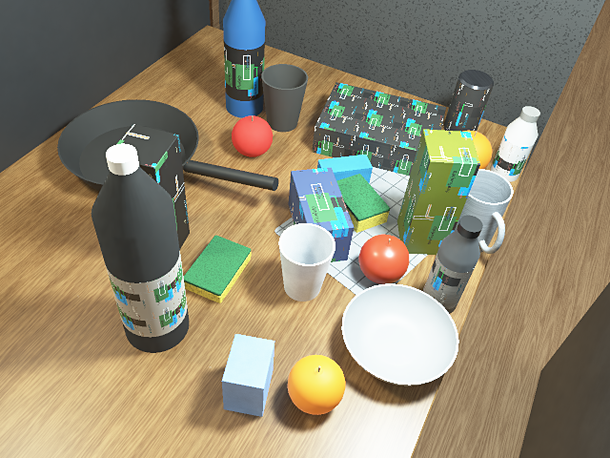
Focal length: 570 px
Between the sponge at x=216, y=268 and the bottle at x=141, y=253, the distance is 9 inches.
The distance of the box at x=437, y=189 from the surface at x=414, y=140 is about 9 inches.
The distance from the camera to the bottle at x=141, y=253 is 24 inches.
From the viewpoint of this photo, the box at x=437, y=189 is 32 inches away.
From the surface at x=437, y=241 to the block at x=248, y=375 it is 15 inches.
The z-distance from the camera to the sponge at x=216, y=268 is 33 inches.
The distance from the surface at x=459, y=118 to the surface at x=193, y=139 is 20 inches.
Taking depth into account, the surface at x=428, y=95 and the surface at x=36, y=449 are 41 inches apart.
